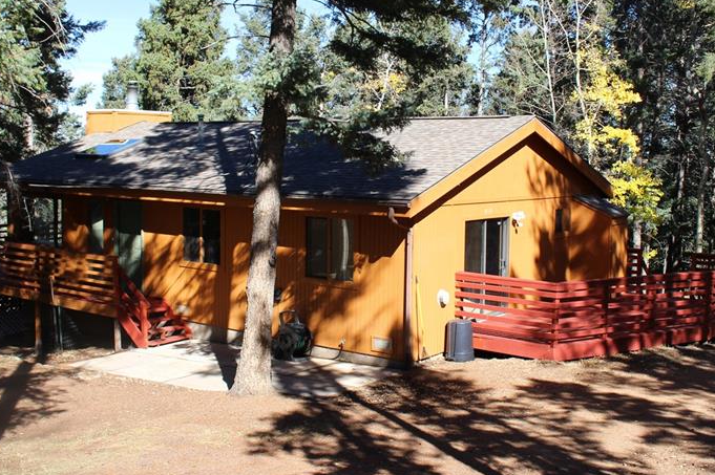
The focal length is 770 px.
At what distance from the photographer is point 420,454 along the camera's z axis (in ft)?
28.7

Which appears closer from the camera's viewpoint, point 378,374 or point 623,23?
point 378,374

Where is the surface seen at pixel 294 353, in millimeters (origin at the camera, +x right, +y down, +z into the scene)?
(-1102, 2043, 13793)

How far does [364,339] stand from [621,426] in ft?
16.2

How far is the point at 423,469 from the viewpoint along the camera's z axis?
827 cm

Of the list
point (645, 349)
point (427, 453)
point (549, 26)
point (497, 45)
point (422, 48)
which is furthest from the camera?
point (497, 45)

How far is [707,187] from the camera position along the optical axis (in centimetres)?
3452

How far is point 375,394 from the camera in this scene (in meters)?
11.4

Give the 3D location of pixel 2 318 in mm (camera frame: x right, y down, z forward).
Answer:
(-8348, 1887, 18679)

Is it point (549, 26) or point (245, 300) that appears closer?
point (245, 300)

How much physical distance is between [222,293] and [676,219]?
24546 mm

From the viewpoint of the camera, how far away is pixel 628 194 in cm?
2410

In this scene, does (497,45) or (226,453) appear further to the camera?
(497,45)

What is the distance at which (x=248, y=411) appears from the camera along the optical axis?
10533mm

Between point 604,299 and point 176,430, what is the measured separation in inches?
310

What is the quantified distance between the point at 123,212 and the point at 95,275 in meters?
2.44

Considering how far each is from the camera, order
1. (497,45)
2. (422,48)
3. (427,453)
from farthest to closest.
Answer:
(497,45)
(422,48)
(427,453)

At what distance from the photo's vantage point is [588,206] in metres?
17.1

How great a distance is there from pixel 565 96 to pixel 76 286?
70.1 ft

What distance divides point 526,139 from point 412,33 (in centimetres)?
417

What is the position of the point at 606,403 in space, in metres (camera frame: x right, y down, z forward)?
(3.48, 2.32, 10.82)

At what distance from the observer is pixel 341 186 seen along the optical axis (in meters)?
13.6

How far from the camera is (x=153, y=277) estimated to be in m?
16.9
